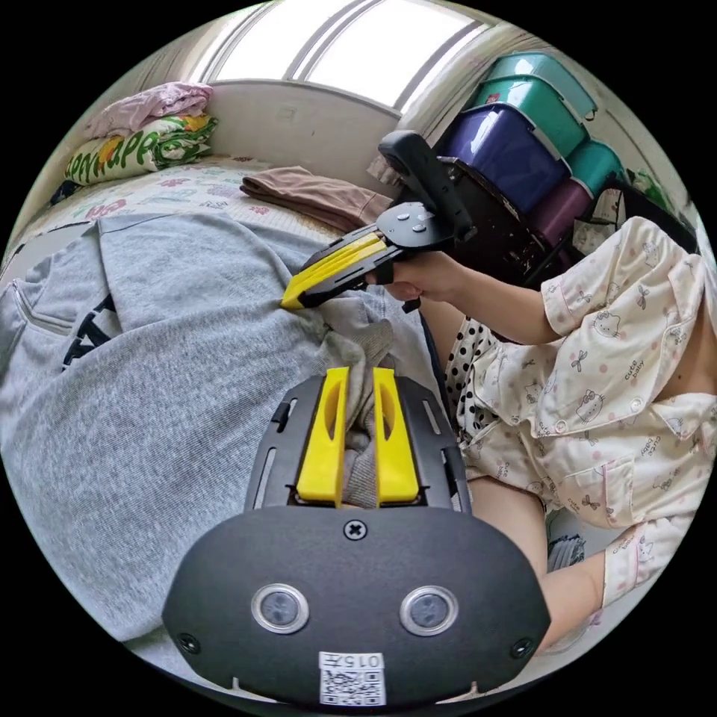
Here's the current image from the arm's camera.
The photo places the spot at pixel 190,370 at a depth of 0.15 meters.
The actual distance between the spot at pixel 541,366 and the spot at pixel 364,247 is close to 0.41 meters.
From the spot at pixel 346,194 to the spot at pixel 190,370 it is 0.66 meters.
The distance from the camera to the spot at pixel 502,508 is 0.29 meters.
